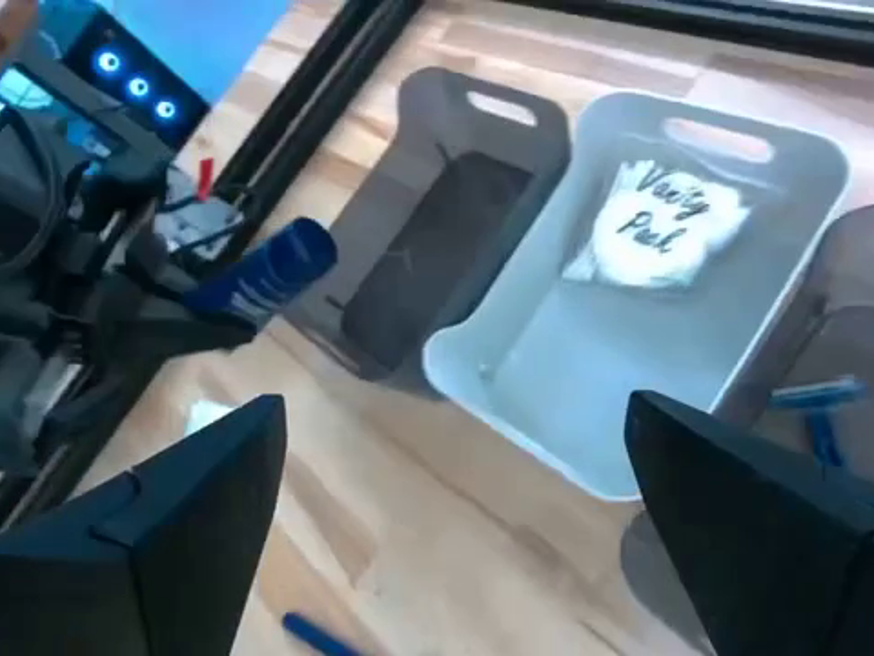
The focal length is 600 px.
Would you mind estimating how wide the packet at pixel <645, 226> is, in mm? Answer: ~66 millimeters
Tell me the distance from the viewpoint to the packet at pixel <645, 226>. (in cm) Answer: ~33.5 centimeters
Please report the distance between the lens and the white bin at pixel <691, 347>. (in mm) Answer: ~334 millimeters
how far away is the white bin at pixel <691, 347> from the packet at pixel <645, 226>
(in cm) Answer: ~7.3 centimeters
